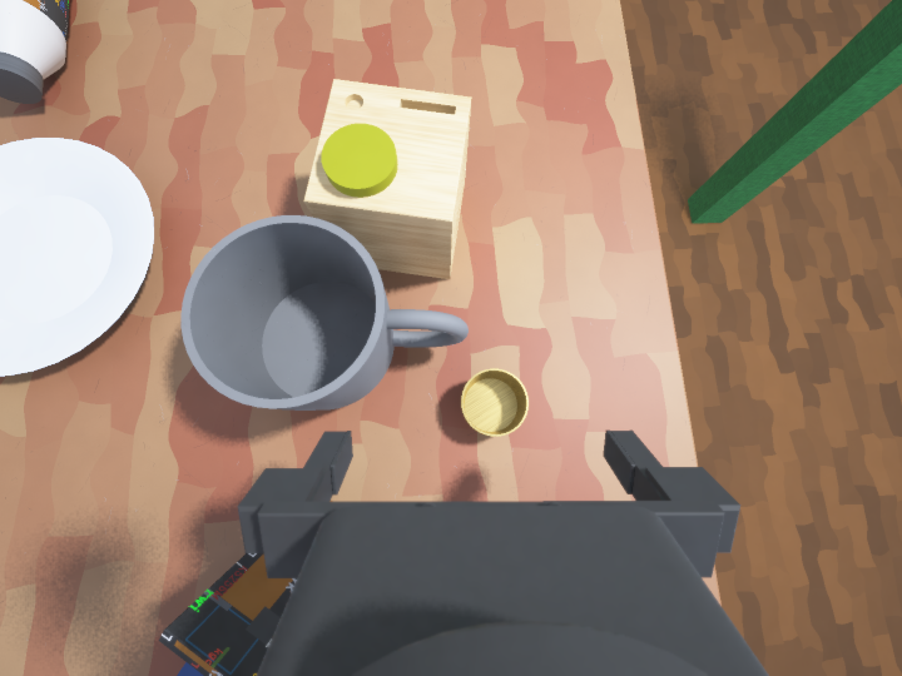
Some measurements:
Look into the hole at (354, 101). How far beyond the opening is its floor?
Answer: about 4 millimeters
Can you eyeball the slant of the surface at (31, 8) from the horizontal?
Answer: about 59 deg
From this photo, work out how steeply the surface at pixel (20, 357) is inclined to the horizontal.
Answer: about 19 deg
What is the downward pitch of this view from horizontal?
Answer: about 77 deg
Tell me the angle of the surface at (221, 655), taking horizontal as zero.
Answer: about 65 deg
